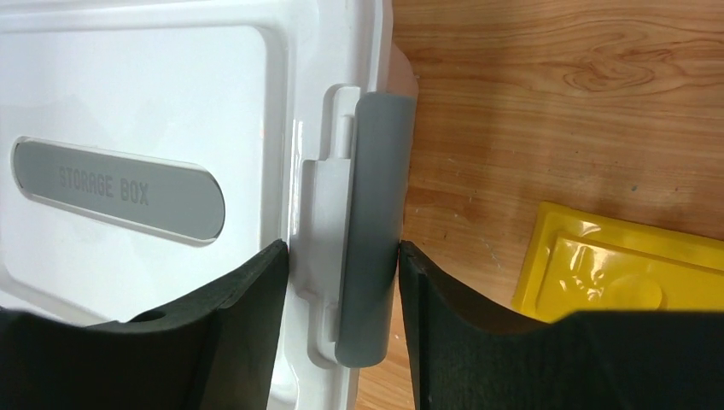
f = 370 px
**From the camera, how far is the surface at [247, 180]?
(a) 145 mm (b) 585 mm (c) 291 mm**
a

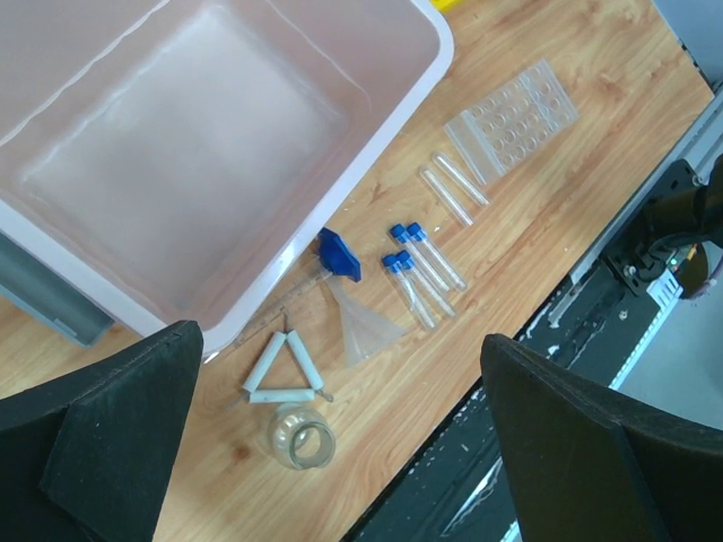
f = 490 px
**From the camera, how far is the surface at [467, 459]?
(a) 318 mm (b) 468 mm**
b

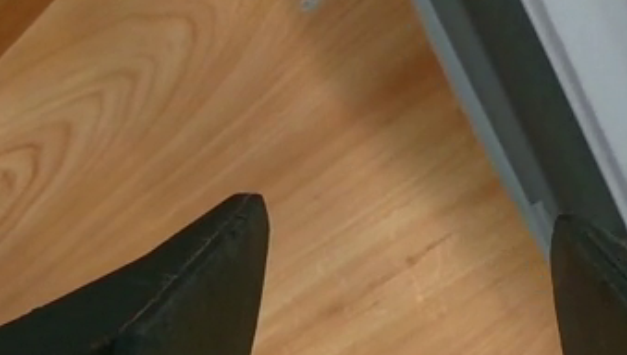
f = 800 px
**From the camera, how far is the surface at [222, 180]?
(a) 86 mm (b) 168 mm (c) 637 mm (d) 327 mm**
d

